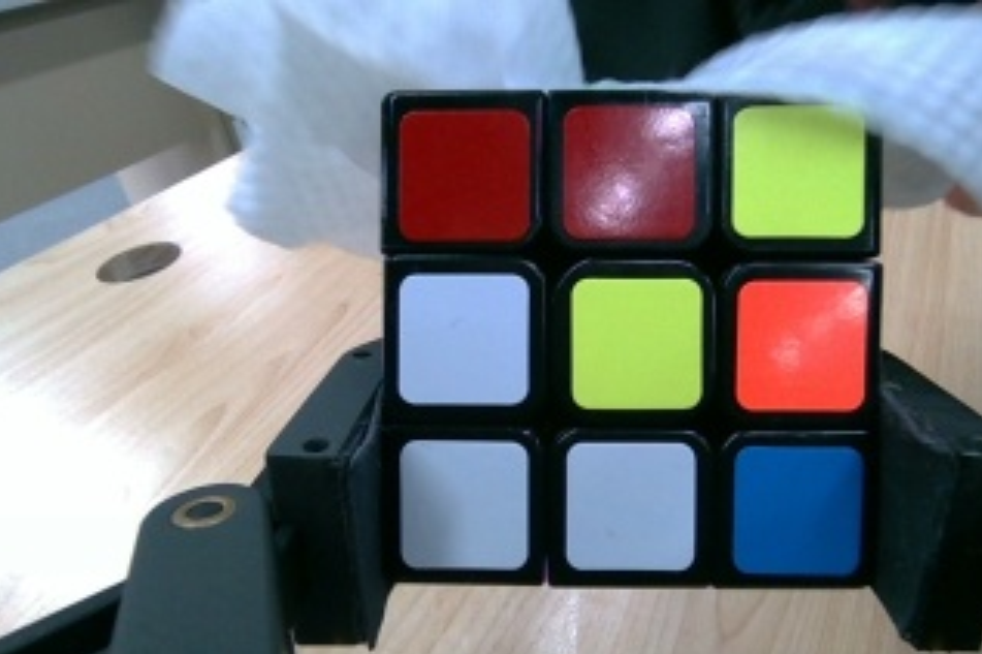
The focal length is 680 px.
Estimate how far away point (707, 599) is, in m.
0.198
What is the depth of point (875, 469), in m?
0.082
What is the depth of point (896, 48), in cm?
9.4
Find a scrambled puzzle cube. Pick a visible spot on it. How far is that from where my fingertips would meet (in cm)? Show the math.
Where the fingertips would meet: at (601, 383), depth ≈ 11.2 cm
Scrambled puzzle cube: at (633, 336), depth ≈ 8.0 cm
Forward = object depth - fingertip depth = 8.0 - 11.2 = -3.2 cm
Right of the fingertips ≈ 0.1 cm
Down from the fingertips ≈ -0.6 cm
Total distance = sqrt(forward^2 + right^2 + down^2) = sqrt((-3.2)^2 + 0.1^2 + (-0.6)^2) = 3.3 cm
